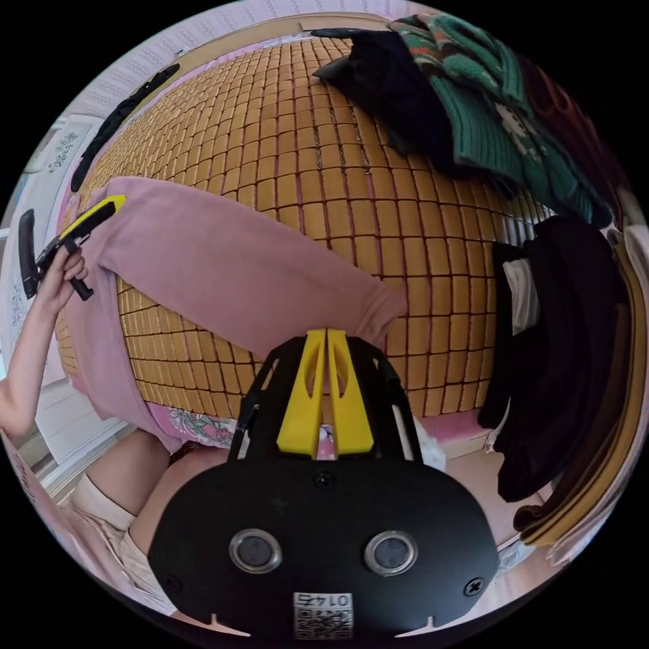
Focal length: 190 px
1. The point at x=270, y=322 is how far from the camera? Report lengths in inches.
7.6 in
2. What depth does the camera see the point at x=357, y=289 at? Report lengths in inches.
7.0 in
3. need distance the point at x=278, y=213 to the point at x=156, y=291
Report lengths in inches.
7.8 in
